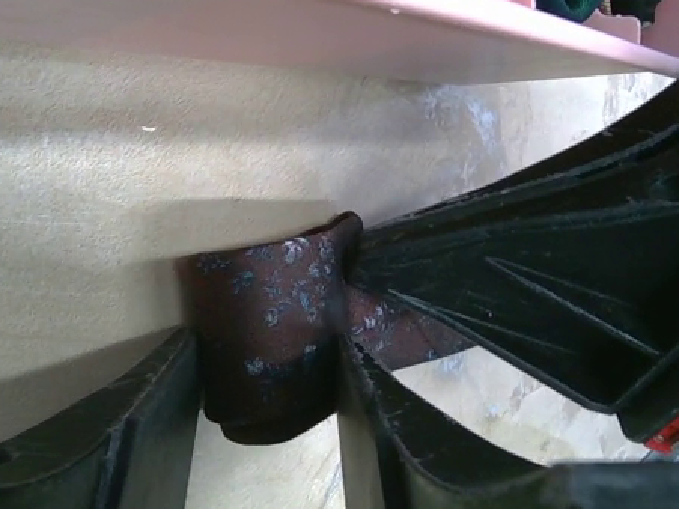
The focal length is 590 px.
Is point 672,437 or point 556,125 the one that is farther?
point 556,125

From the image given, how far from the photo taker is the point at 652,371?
0.150 metres

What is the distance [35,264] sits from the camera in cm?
12.1

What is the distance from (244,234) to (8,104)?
0.068 meters

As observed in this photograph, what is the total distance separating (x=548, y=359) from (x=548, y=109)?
0.175m

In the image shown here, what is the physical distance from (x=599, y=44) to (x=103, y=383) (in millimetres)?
129

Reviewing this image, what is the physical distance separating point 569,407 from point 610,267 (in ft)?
0.734

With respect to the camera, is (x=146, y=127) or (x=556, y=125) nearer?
(x=146, y=127)

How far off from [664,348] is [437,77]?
0.105 metres

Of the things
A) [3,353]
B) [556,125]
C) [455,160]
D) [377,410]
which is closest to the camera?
[377,410]

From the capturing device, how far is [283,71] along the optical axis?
0.552ft

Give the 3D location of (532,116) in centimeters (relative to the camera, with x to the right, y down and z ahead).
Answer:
(9.2, -6.6, 28.5)

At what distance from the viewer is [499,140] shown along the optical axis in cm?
26.3

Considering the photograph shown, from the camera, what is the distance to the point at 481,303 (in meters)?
0.162

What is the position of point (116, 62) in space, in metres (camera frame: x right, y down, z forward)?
(-0.051, -0.044, 0.131)

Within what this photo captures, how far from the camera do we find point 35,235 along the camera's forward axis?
0.120 meters

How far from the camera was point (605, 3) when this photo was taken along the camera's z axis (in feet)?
0.530

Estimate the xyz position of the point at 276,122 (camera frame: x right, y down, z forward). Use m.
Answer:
(-0.018, -0.038, 0.168)

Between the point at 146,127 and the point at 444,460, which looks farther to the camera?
the point at 146,127

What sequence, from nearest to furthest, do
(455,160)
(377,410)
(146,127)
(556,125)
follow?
1. (377,410)
2. (146,127)
3. (455,160)
4. (556,125)

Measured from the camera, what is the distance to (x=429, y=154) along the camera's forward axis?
22.4 cm

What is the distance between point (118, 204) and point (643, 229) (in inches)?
4.83

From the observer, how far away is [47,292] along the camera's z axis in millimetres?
123
